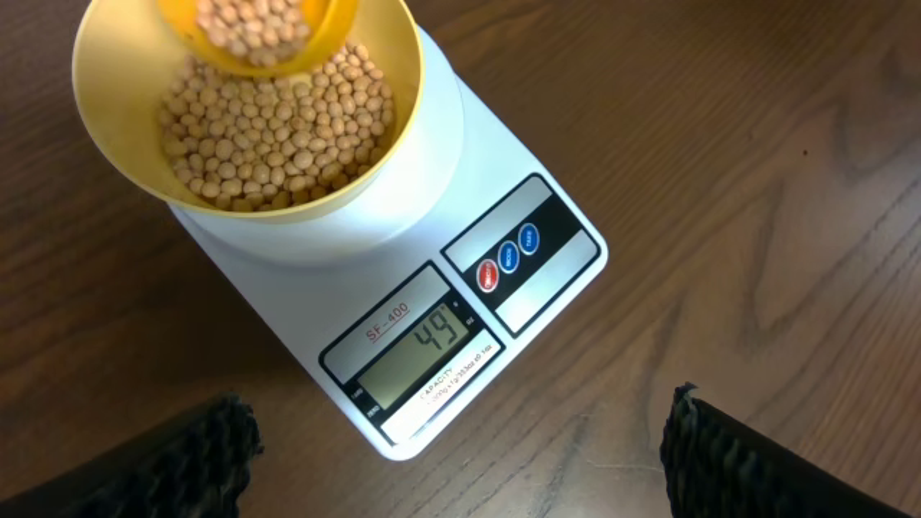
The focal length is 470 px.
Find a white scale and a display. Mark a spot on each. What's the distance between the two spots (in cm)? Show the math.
White scale: pixel (407, 288), depth ≈ 21.7 cm
Display: pixel (436, 335), depth ≈ 21.7 cm
Gap across the image ≈ 2.6 cm
Depth gap = 21.7 - 21.7 = 0.0 cm
Distance = √(gap across the image² + depth gap²) = √(2.6² + 0.0²) = 2.6 cm
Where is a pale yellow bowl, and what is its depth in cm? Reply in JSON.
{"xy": [130, 51], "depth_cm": 16.8}
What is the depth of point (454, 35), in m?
0.283
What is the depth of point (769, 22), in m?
0.332
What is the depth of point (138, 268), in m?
0.220
